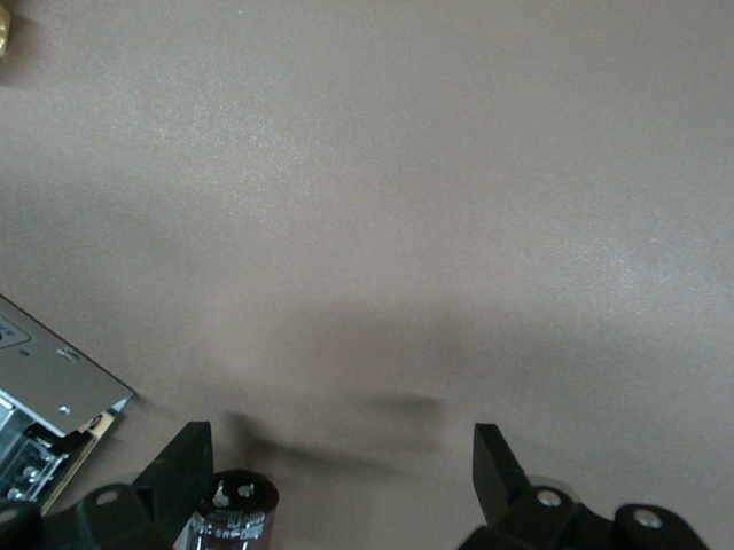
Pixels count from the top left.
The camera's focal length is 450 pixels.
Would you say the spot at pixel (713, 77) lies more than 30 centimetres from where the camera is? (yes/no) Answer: no
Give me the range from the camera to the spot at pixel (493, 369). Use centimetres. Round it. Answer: 16 centimetres
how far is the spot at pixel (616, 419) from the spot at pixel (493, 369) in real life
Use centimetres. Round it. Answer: 5 centimetres
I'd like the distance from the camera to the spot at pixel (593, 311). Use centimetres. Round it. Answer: 16 centimetres
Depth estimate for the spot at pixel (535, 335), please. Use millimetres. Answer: 163 millimetres
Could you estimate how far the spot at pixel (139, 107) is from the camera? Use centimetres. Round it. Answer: 16 centimetres
